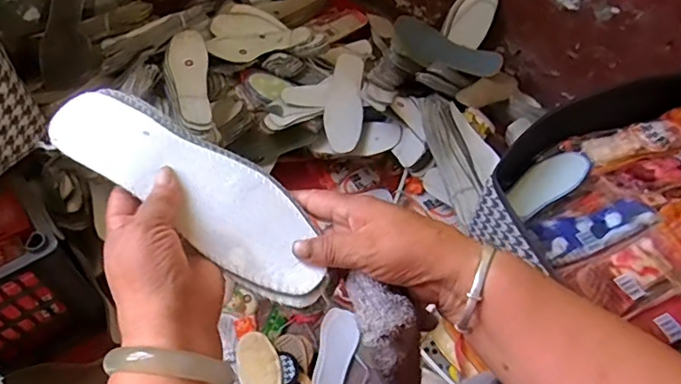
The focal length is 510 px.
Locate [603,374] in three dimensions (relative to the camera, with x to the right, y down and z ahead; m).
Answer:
(0.154, 0.107, 0.302)

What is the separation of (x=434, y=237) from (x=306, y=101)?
0.676m

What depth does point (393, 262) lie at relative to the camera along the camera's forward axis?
32.8cm

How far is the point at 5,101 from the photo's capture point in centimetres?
60.2

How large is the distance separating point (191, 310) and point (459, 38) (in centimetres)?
102.1

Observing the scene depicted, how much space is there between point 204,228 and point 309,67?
73.6cm

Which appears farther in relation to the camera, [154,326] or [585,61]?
[585,61]

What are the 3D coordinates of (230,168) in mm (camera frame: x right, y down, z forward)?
(-80, -17, 364)

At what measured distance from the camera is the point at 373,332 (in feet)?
1.053

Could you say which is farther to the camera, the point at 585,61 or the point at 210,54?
the point at 585,61

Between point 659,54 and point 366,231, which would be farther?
point 659,54

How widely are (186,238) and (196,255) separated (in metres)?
0.016

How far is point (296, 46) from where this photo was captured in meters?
1.021

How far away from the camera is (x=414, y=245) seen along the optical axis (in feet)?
1.072

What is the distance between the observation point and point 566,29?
107.7 cm

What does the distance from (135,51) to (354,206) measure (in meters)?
0.684

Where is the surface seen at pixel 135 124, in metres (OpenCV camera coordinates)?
(-0.148, -0.049, 0.361)

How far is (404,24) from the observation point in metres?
1.140

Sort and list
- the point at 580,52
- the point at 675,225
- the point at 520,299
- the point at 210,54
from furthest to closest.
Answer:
the point at 580,52
the point at 210,54
the point at 675,225
the point at 520,299

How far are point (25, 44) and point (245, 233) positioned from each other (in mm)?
849

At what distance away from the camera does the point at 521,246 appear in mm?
639

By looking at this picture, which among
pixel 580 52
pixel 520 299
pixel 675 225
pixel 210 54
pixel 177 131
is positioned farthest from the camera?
pixel 580 52

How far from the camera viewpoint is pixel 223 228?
354 mm
